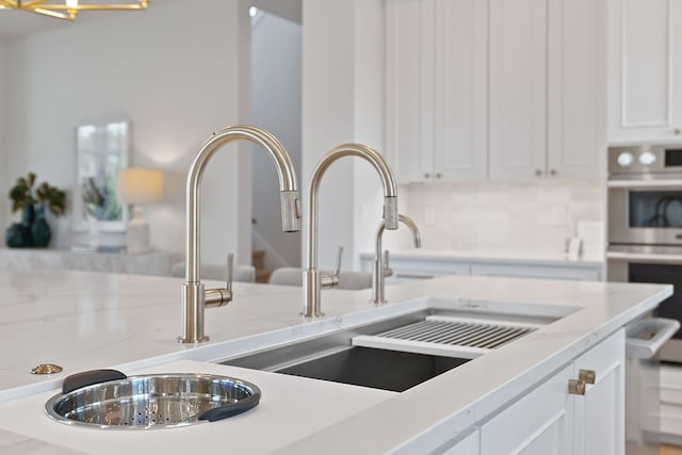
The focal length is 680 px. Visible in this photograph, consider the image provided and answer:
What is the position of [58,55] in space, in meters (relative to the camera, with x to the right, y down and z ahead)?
(-2.62, -1.59, 6.33)

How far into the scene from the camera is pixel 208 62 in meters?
5.37

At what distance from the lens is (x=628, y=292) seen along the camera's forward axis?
2113 mm

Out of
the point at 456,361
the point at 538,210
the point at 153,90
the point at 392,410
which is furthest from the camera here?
the point at 153,90

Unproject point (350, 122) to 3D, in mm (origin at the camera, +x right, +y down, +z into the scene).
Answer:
(55, -635, 4121)

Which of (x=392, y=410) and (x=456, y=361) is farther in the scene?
(x=456, y=361)

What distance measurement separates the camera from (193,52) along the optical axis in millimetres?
5457

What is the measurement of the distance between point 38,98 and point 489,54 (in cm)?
448

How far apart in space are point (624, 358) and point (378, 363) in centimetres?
70

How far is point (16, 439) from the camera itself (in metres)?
0.72

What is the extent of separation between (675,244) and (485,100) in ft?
4.30

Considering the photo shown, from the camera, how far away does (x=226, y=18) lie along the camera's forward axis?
17.3 feet

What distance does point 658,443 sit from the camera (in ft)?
7.03

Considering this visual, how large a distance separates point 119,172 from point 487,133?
2854 millimetres

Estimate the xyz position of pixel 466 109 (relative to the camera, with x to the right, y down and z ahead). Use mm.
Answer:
(746, -705, 4078)

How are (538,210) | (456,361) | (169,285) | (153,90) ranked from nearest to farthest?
1. (456,361)
2. (169,285)
3. (538,210)
4. (153,90)

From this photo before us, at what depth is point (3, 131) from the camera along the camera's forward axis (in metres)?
6.75

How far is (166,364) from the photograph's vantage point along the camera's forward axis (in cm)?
111

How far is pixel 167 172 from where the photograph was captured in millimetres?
5559

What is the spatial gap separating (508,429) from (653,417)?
1.25 meters

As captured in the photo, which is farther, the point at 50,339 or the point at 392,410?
the point at 50,339

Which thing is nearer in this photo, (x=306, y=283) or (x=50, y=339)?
(x=50, y=339)

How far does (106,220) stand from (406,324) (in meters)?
4.69
